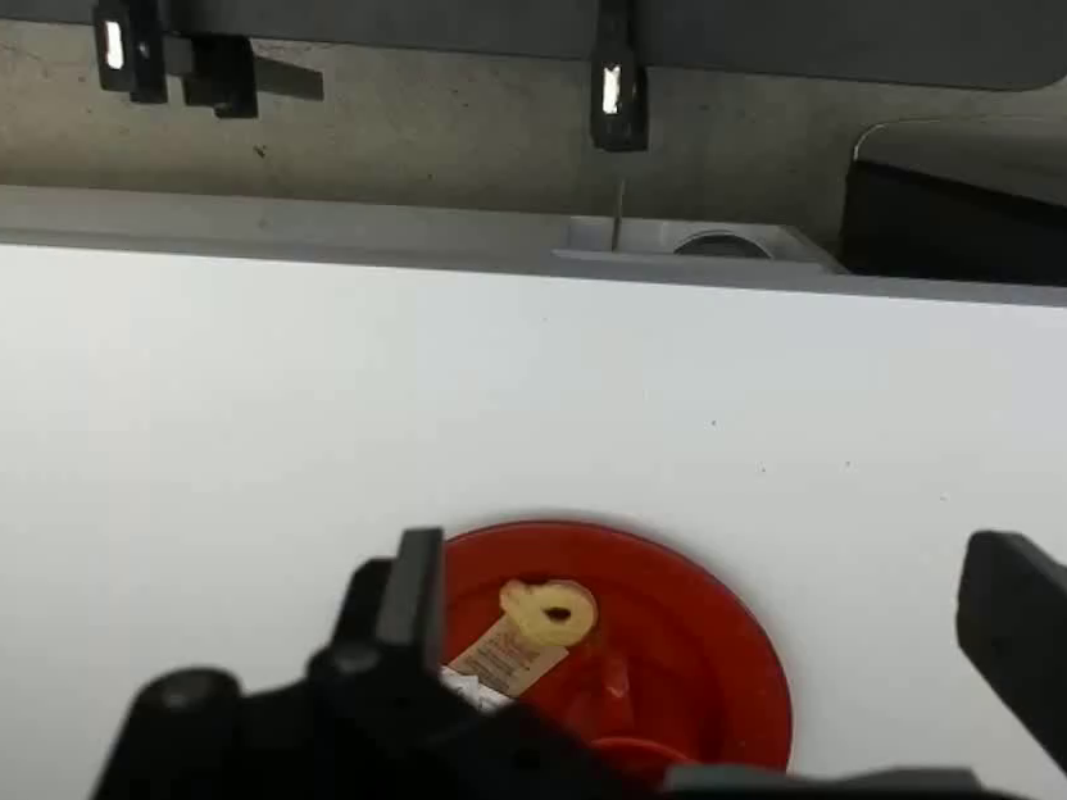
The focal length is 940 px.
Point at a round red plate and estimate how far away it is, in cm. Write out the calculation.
Location: (676, 649)
Edges: (602, 737), (638, 538)
Span in pixels = √((638 - 602)² + (737 - 538)²) = 202 px
Actual span ≈ 10.4 cm
Depth = focal length × actual span / span in pixels = 940 × 10.4 / 202 = 48.4 cm
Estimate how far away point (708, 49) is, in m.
0.439
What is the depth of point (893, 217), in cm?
104.1
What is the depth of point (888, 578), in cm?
50.8
